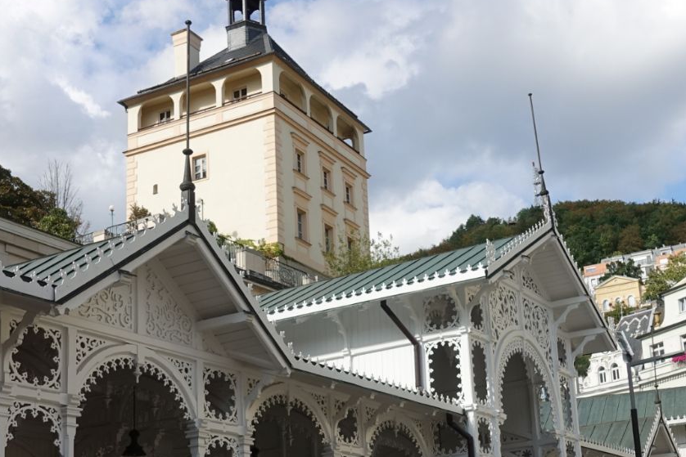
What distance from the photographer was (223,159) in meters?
53.3

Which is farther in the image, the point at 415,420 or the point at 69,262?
the point at 415,420

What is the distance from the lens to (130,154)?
186 ft

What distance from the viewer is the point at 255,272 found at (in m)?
35.4

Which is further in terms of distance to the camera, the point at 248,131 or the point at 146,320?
the point at 248,131

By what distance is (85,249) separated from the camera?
46.0 ft

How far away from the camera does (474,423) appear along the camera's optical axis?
68.9ft

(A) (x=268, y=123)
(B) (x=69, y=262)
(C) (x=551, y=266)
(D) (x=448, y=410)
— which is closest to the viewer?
(B) (x=69, y=262)

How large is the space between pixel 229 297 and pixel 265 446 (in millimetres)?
8010

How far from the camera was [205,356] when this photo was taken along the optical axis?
50.7 ft

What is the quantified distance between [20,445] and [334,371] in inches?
212

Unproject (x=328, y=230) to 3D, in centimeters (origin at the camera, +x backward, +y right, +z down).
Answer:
(-5569, -71, 18)

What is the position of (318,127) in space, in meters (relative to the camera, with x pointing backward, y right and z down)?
(-56.73, -1.22, -5.30)

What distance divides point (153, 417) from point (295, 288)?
325 inches

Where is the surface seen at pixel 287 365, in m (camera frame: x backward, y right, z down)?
(-15.93, -0.84, 2.09)

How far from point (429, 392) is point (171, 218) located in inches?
337

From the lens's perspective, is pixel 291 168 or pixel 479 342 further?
pixel 291 168

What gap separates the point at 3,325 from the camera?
41.1 feet

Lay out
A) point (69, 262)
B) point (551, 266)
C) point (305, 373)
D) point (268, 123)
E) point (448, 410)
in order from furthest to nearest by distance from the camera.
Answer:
point (268, 123)
point (551, 266)
point (448, 410)
point (305, 373)
point (69, 262)

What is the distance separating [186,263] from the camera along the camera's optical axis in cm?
1502

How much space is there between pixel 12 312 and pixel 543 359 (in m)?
15.2

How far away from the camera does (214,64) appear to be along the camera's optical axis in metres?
55.7

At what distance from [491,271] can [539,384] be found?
539 centimetres
